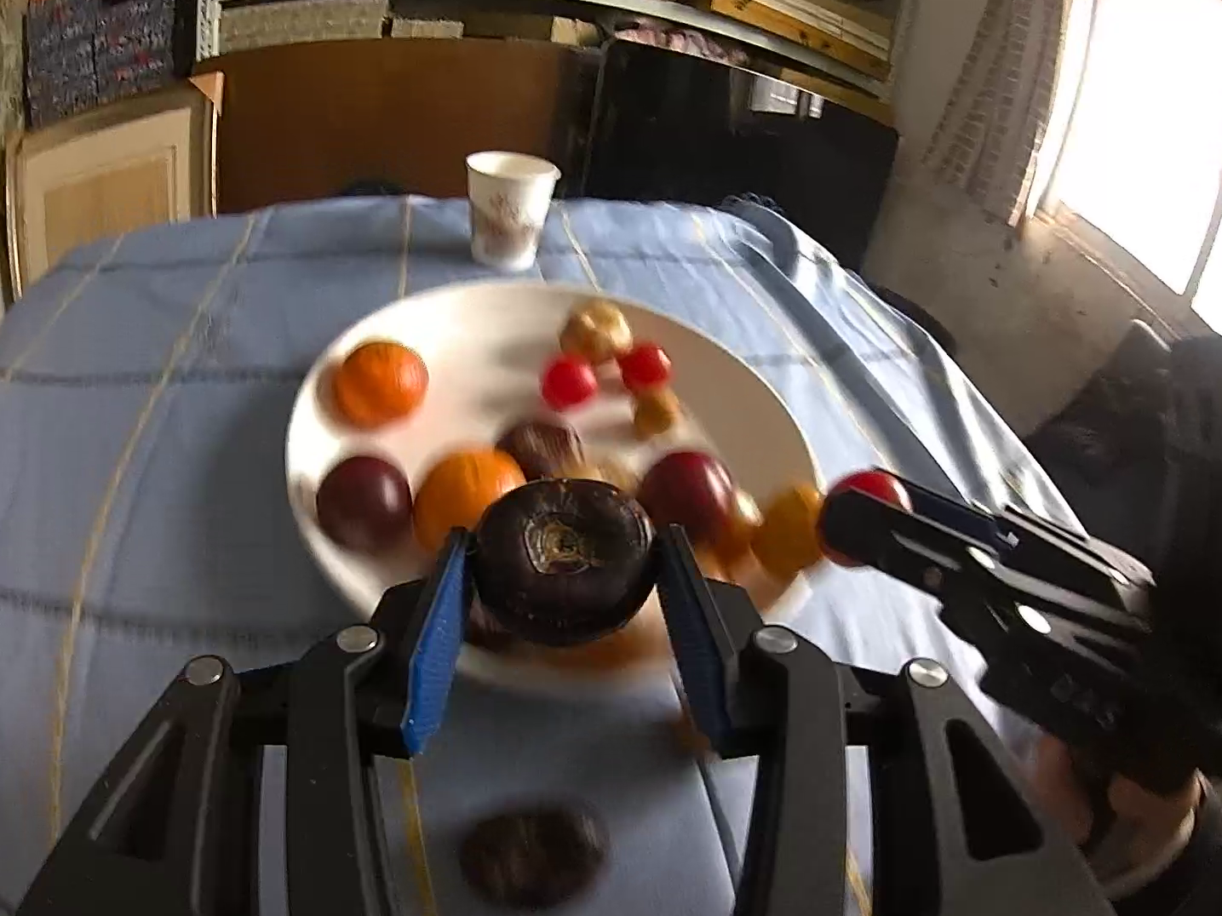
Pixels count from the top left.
Trimming the image from the bottom edge upward, which of the dark purple-brown fruit seen at (560, 556) or the paper cup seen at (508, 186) stays visible longer?
The paper cup
Turn the image a quarter turn anticlockwise: which of the dark purple-brown fruit seen at (560, 556) or the paper cup is then nearer the left-hand edge?
The paper cup
Which statement about distance from the camera is false: the dark purple-brown fruit seen at (560, 556) is nearer or the paper cup is nearer?
The paper cup is nearer
